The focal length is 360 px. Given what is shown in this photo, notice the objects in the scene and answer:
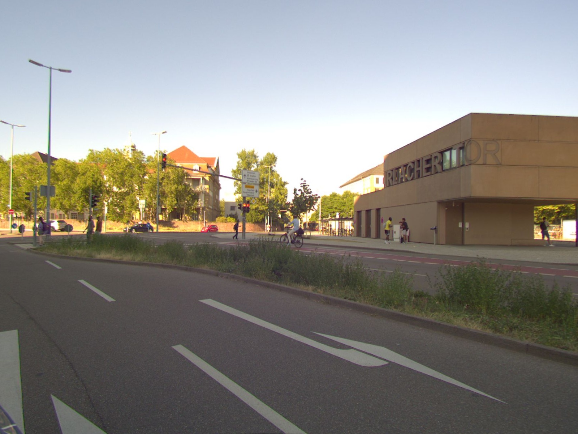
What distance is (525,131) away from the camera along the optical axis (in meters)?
21.5

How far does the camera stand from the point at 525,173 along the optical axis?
21456 millimetres

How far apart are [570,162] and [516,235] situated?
584cm

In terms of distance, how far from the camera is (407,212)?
29.0 meters

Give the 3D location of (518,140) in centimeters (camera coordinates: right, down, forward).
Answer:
(1300, -420, 2144)

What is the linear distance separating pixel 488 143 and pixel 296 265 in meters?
17.6

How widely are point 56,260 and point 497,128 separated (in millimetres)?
23384

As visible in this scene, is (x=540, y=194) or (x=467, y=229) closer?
(x=540, y=194)

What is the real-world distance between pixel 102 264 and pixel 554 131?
24483mm

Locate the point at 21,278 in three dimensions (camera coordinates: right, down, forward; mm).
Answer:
(-7482, 1661, 9586)

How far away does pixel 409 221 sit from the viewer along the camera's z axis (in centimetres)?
2856

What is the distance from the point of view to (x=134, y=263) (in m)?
12.0

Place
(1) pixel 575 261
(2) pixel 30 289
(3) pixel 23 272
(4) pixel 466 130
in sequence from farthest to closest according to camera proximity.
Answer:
1. (4) pixel 466 130
2. (1) pixel 575 261
3. (3) pixel 23 272
4. (2) pixel 30 289

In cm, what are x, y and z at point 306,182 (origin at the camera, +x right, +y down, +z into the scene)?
(160, -320, 3506)

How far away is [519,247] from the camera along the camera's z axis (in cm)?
2487

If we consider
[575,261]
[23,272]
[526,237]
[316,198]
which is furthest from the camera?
[316,198]

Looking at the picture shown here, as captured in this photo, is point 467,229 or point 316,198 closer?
point 467,229

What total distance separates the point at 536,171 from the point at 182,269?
20.8m

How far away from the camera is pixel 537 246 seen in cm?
2541

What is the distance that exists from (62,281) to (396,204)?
26870mm

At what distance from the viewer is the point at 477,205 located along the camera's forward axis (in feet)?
81.5

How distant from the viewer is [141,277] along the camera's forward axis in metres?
9.51
